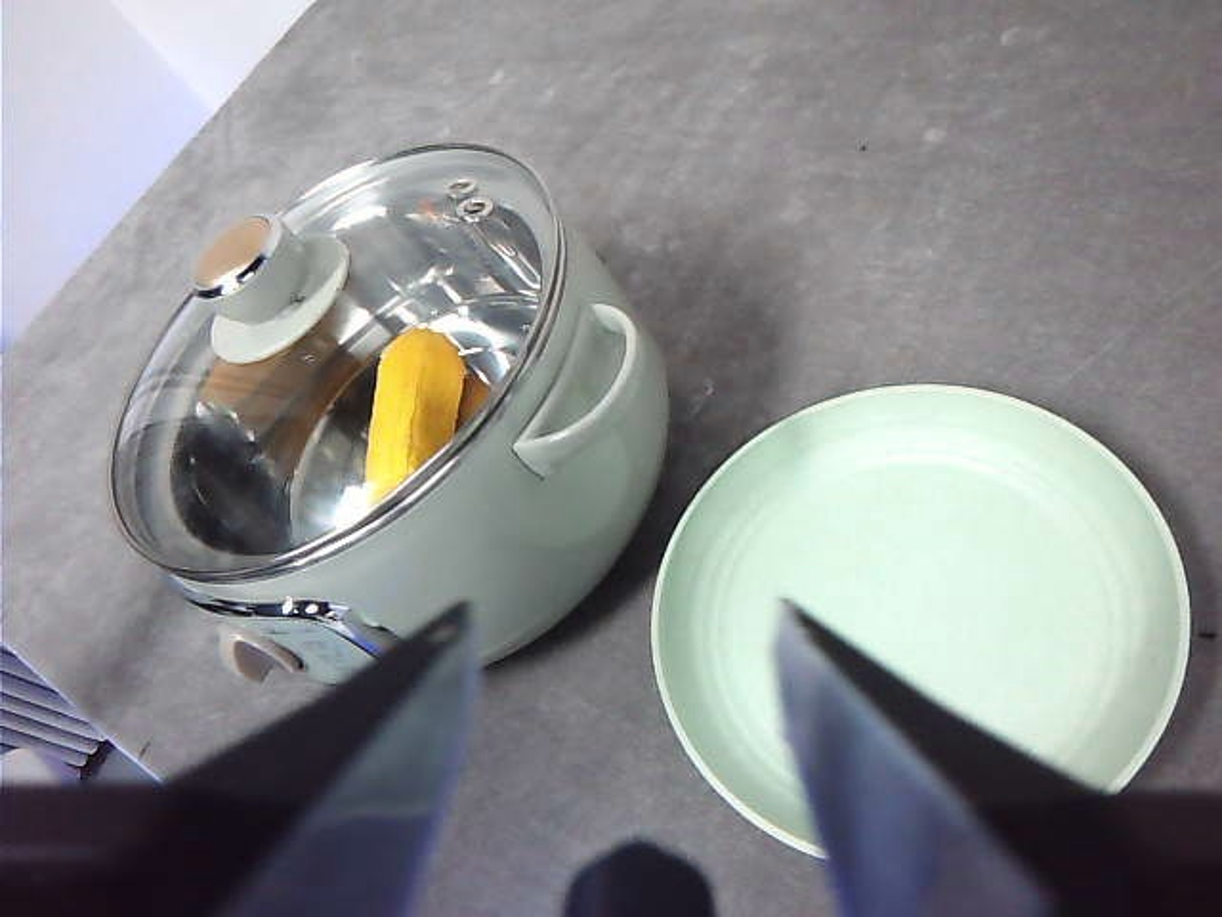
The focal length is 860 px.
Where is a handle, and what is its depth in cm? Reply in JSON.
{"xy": [541, 449], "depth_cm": 32.6}
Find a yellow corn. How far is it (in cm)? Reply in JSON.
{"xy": [417, 392], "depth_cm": 43.2}
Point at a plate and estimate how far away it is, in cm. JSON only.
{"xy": [951, 526], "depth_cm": 36.4}
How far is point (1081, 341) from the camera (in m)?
0.390
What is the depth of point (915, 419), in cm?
38.4
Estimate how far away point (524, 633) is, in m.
0.388
